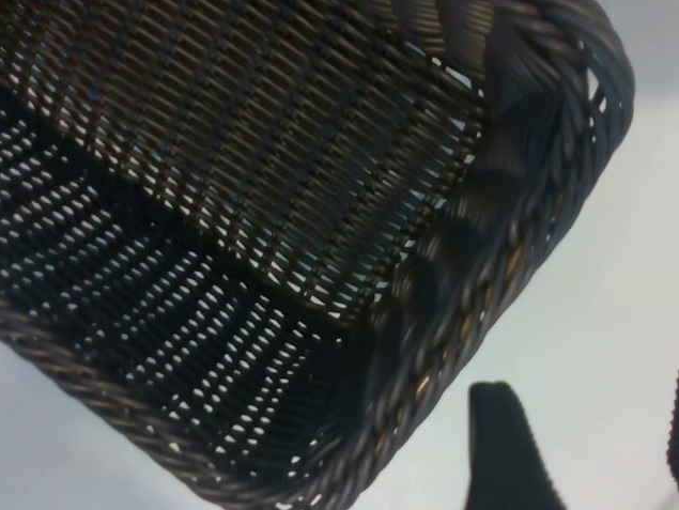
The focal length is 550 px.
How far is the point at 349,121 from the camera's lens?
0.281 meters

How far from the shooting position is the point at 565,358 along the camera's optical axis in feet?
0.921

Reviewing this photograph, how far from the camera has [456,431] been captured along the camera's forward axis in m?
0.289

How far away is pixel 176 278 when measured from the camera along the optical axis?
278 mm

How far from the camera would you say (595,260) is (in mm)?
277

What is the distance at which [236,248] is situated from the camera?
0.295 meters

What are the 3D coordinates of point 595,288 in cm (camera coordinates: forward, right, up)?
(27.8, 12.9, -1.7)

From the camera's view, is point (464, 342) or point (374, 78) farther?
point (374, 78)

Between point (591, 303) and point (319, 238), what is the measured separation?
14.2 cm

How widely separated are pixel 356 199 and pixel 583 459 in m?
0.175

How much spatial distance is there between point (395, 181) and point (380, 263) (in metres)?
0.044

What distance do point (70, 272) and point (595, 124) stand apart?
0.729 feet

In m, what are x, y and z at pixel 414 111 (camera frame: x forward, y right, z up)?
(0.274, 0.038, 0.072)

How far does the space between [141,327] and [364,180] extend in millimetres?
129

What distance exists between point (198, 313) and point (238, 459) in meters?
0.077

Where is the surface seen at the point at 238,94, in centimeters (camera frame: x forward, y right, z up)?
(29.0, -5.3, 8.5)

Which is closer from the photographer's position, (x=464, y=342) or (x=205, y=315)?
(x=464, y=342)

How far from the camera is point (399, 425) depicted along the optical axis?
197mm

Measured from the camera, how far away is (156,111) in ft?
0.981

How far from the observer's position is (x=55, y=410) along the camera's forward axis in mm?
337
